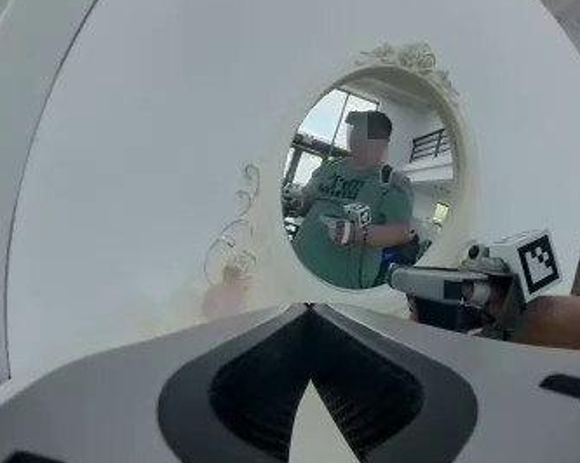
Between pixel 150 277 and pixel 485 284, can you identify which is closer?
pixel 485 284

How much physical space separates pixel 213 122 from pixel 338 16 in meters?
0.43

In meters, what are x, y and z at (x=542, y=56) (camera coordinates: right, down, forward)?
(0.902, -0.578, 0.550)

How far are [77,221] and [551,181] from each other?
1418mm

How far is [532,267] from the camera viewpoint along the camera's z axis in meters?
0.23

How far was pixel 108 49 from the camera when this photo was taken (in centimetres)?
54.3

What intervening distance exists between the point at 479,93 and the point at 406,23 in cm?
29.4

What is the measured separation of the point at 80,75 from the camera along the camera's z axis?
1.818 feet

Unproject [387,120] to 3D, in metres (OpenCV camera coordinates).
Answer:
(0.246, -0.274, 0.591)

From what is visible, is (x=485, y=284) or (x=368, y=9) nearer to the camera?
(x=485, y=284)

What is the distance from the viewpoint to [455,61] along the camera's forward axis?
0.55 metres

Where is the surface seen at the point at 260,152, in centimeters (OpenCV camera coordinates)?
(-7.0, -17.9, 58.2)

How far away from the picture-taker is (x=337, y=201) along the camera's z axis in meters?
0.62

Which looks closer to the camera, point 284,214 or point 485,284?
point 485,284

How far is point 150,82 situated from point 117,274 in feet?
1.64

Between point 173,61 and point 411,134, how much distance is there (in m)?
0.65

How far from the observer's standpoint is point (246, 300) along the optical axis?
59.1cm

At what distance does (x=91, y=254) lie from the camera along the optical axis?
2.089 feet

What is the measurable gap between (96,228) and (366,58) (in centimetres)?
80.2

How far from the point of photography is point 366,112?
581 millimetres

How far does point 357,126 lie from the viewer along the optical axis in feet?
1.93
